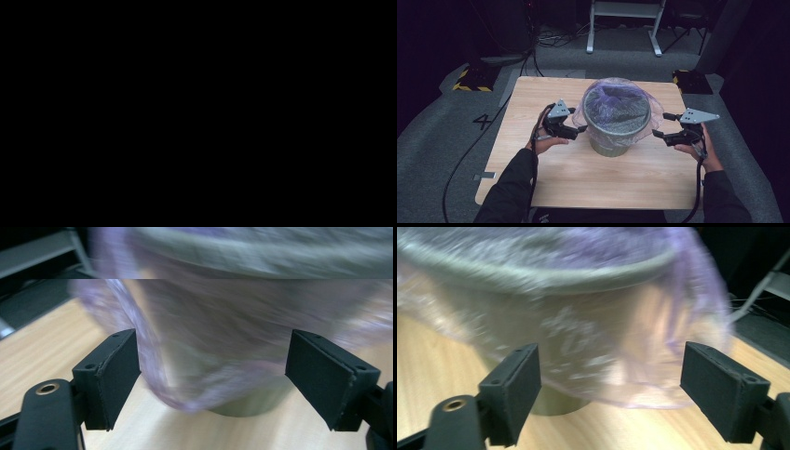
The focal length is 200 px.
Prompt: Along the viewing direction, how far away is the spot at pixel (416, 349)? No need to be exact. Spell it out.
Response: twenty-nine centimetres

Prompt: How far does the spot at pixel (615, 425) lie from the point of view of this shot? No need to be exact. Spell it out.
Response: twenty-five centimetres

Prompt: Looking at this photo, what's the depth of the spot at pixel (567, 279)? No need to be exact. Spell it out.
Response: ten centimetres

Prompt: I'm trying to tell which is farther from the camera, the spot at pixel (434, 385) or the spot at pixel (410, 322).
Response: the spot at pixel (410, 322)

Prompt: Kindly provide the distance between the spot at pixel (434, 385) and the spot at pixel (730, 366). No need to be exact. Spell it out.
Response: thirty-two centimetres

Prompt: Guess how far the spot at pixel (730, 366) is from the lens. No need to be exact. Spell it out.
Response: seven centimetres

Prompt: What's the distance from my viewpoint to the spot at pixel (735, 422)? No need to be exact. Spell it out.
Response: seven centimetres

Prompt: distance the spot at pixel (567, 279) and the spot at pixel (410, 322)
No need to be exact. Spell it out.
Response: thirty-seven centimetres

